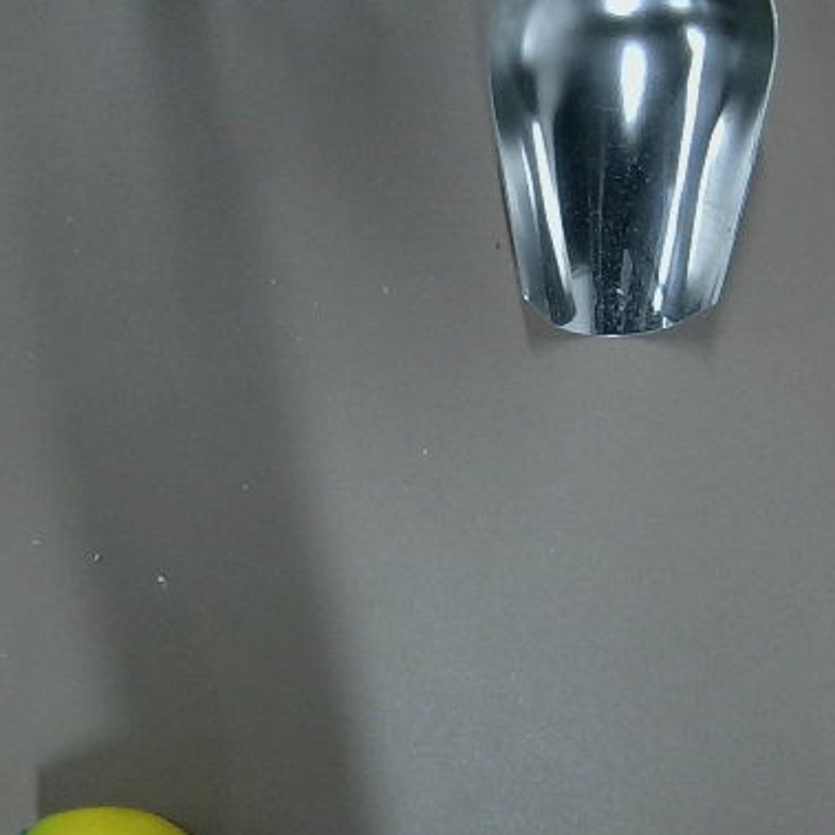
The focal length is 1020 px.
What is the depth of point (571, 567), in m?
0.385
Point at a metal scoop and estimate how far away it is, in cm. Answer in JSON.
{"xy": [640, 109], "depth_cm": 35.1}
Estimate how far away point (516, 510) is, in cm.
38.5
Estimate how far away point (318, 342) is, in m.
0.387
